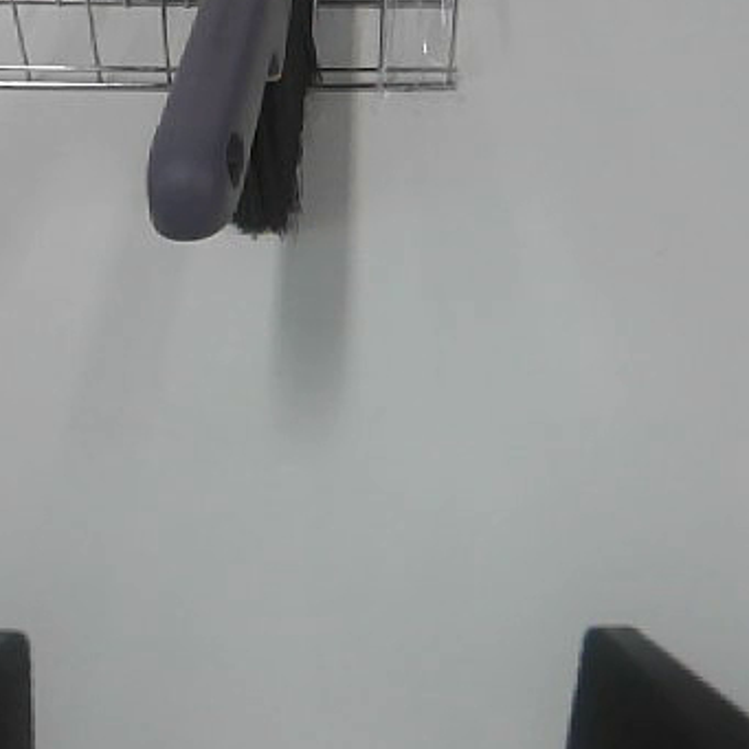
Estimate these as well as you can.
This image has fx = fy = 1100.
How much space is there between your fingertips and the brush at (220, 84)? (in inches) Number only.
11
